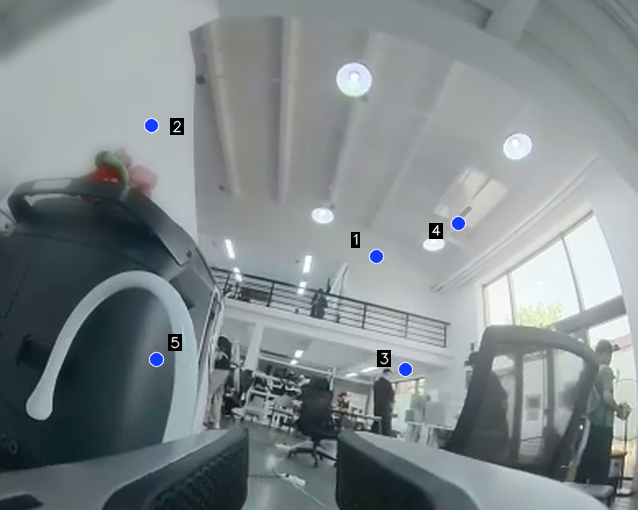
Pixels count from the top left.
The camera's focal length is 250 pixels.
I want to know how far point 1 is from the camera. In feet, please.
23.4 ft.
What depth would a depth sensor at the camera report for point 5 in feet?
1.2 ft.
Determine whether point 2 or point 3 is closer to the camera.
Point 2.
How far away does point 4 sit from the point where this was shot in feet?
16.9 ft.
